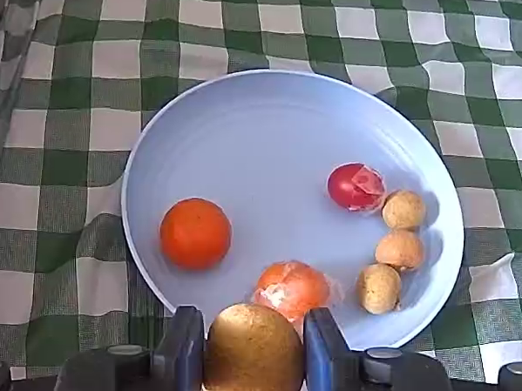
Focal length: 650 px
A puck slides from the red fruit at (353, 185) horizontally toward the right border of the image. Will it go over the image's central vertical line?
No.
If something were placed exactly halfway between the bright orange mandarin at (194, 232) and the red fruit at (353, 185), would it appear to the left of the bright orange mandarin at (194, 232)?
No.
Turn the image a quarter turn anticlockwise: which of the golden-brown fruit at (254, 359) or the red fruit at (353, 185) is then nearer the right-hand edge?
The golden-brown fruit.
